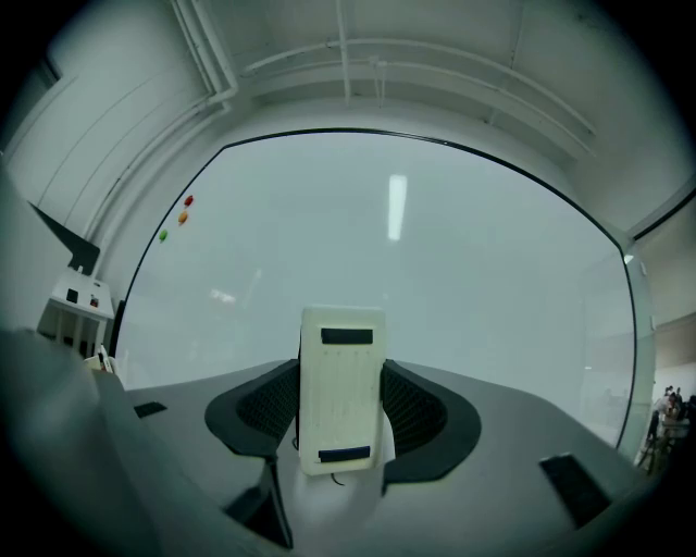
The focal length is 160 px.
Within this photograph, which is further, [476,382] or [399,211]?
[399,211]

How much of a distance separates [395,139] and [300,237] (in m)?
0.252

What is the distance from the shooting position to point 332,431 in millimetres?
76

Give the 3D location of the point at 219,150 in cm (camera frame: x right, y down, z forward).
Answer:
(-42.2, -42.1, 37.7)

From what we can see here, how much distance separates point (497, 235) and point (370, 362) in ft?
0.663

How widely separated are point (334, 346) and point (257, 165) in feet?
1.209

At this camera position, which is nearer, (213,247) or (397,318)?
(397,318)

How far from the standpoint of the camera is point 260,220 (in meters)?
0.208

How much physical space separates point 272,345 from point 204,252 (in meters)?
0.192

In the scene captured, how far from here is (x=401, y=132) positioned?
0.246m

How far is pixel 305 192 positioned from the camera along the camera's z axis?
0.214m

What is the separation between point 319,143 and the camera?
0.871ft

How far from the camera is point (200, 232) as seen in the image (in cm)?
23.0

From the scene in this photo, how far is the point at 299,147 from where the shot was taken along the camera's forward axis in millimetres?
270

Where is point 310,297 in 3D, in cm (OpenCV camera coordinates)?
(-3.6, 1.9, 15.8)

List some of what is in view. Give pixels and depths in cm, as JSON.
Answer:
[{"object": "eraser", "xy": [342, 386], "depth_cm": 8.3}]

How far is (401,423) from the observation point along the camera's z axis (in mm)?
62

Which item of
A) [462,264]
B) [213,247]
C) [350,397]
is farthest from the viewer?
[213,247]
